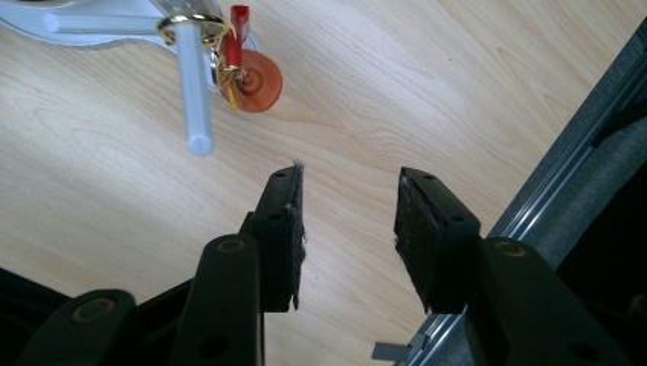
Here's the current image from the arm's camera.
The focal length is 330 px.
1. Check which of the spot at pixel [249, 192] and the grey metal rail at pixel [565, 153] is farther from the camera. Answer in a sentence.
Comparing the spot at pixel [249, 192] with the grey metal rail at pixel [565, 153], the object at greater depth is the grey metal rail at pixel [565, 153].
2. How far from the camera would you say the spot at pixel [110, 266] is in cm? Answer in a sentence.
The spot at pixel [110, 266] appears at a camera distance of 31.0 centimetres.
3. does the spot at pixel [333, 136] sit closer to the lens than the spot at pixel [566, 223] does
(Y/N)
Y
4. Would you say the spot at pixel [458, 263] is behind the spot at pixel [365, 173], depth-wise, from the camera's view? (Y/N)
N
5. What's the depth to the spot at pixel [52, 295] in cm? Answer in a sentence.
The camera sees the spot at pixel [52, 295] at a depth of 33.6 centimetres.
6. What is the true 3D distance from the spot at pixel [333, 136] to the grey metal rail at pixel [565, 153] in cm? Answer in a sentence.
The direct distance between the spot at pixel [333, 136] and the grey metal rail at pixel [565, 153] works out to 124.6 centimetres.
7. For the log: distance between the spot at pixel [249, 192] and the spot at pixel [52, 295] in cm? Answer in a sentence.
Taking depth into account, the spot at pixel [249, 192] and the spot at pixel [52, 295] are 23.1 centimetres apart.
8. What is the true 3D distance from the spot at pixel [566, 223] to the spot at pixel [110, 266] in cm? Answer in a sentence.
The actual distance between the spot at pixel [566, 223] and the spot at pixel [110, 266] is close to 150.9 centimetres.
